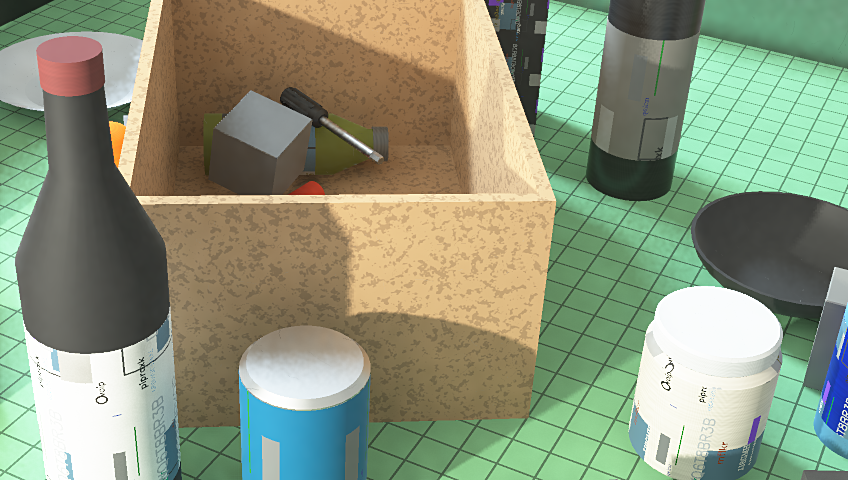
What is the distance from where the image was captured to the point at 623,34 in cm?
102.7

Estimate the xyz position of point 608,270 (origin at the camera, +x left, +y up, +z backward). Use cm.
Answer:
(-14.6, -2.4, -100.6)

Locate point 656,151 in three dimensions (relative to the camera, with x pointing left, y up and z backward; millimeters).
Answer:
(-196, 75, -1073)

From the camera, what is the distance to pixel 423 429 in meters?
0.84

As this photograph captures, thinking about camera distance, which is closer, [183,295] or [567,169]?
[183,295]

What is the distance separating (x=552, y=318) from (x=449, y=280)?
0.610 ft

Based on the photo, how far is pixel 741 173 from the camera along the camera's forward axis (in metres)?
1.15

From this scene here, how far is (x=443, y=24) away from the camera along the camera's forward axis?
1092 millimetres

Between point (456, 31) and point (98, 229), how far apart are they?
537mm

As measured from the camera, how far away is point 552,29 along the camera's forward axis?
1398 mm

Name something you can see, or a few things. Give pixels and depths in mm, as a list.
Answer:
- bowl [774, 248]: 1037 mm
- jar [705, 384]: 759 mm

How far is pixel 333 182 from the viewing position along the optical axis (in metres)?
1.09

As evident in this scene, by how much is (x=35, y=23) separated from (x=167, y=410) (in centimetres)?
76.3

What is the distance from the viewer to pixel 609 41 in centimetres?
104.5

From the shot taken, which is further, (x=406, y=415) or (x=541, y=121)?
(x=541, y=121)

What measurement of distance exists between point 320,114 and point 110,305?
446 millimetres

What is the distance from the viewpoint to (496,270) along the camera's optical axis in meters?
0.78
